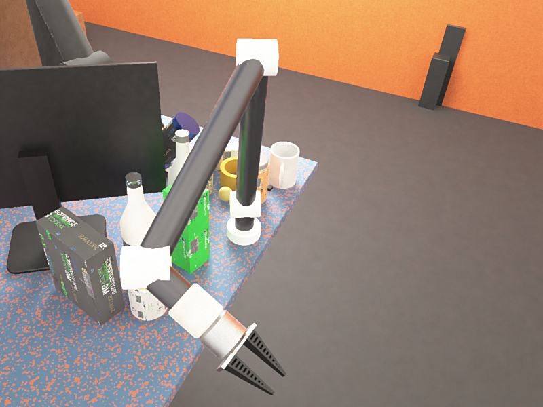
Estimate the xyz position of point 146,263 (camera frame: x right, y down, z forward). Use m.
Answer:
(-0.183, 0.088, 0.759)

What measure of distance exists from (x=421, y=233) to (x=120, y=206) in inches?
63.58

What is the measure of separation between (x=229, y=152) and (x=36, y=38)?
592mm

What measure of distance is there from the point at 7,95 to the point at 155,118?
0.28 metres

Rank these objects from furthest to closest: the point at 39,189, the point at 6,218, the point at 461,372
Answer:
the point at 461,372, the point at 6,218, the point at 39,189

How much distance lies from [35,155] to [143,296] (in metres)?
0.36

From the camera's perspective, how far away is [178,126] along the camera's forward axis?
1.17 metres

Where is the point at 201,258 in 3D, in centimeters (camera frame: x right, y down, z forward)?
(-16.5, 13.1, 122.7)

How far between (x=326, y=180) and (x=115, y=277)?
1864mm

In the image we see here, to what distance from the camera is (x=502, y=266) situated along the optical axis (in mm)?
2388

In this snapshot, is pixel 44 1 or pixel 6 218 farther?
pixel 6 218

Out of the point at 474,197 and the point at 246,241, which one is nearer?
the point at 246,241

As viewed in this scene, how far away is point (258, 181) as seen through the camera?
1361mm

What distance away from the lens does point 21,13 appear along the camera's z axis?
148.6 cm

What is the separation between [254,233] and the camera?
1.29 m

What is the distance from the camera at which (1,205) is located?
3.753 feet

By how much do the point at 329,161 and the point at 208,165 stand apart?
7.008 ft

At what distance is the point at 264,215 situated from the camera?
1.39 metres

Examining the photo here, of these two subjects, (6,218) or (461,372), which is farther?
(461,372)

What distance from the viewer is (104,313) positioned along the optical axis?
107.8cm

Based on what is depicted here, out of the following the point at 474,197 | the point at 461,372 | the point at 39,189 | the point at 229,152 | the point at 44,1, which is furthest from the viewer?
the point at 474,197

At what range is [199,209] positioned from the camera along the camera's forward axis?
112.3 centimetres

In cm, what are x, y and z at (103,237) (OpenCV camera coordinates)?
(-32.6, 6.5, 100.8)
